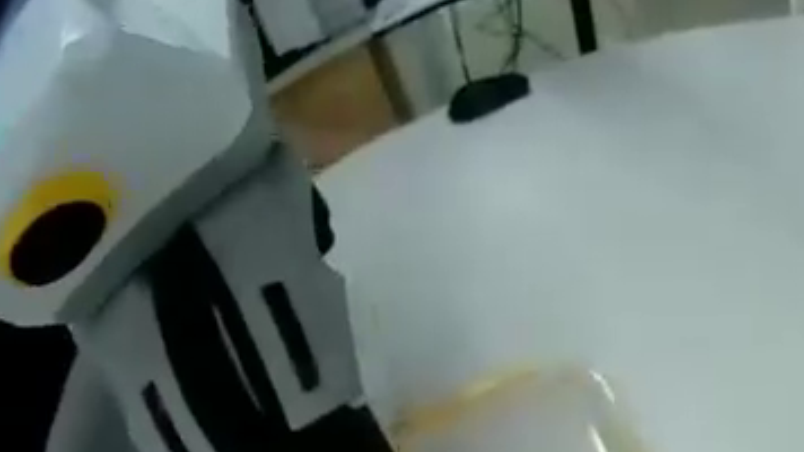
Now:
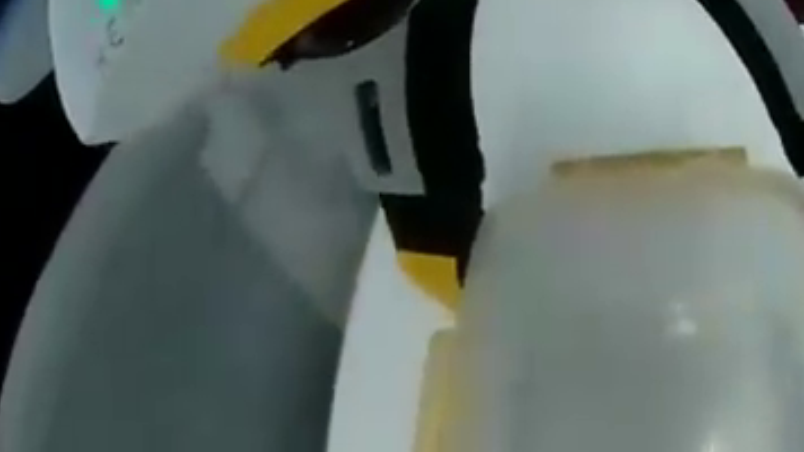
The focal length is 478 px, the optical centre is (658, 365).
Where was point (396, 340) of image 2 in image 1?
out of view
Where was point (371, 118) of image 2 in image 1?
moved
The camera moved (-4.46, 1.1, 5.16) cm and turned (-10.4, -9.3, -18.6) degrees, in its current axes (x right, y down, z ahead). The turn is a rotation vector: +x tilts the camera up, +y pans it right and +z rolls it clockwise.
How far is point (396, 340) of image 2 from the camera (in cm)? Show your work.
Match in image 1: out of view, so can't triangulate
Estimated depth ≈ 20.8 cm
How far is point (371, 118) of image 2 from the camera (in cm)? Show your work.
Match in image 1: it moved, so can't triangulate
Estimated depth ≈ 8.2 cm
